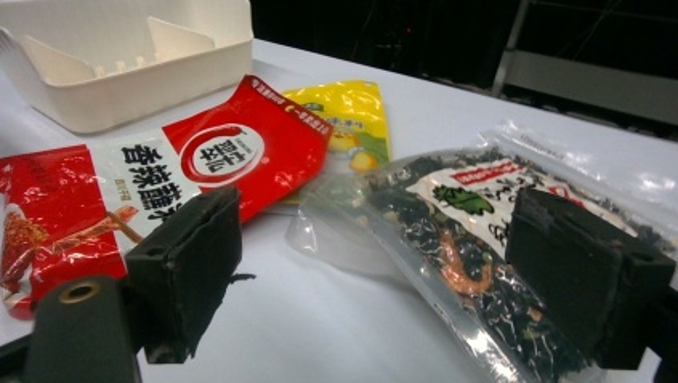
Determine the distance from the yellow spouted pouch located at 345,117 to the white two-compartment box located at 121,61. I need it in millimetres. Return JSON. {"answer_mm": 301}
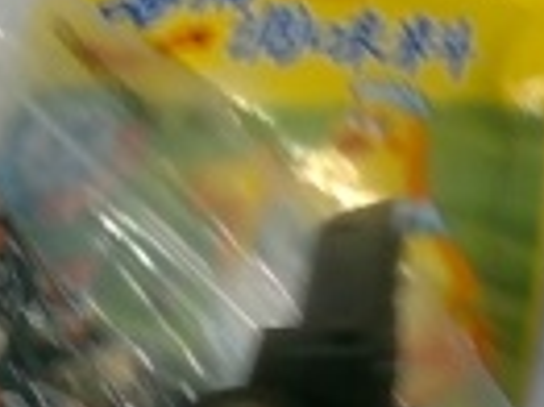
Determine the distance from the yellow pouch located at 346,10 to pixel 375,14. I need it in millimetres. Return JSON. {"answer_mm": 7}
